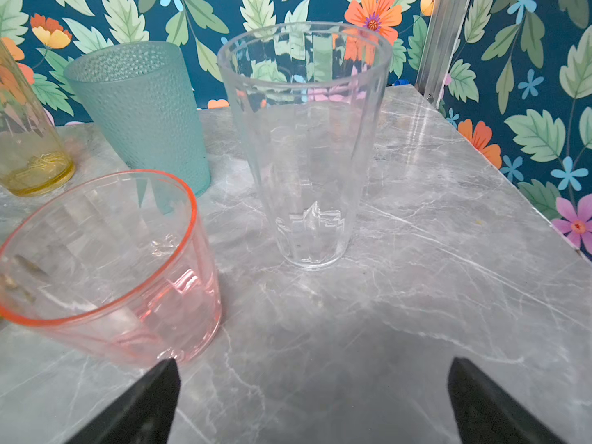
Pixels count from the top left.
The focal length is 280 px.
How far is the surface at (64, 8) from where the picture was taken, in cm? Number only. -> 34.1
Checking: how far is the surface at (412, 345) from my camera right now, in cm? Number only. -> 17.5
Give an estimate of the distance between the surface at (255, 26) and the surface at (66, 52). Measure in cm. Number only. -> 24.8
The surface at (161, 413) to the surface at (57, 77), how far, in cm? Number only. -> 47.7
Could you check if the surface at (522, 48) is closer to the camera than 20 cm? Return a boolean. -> false
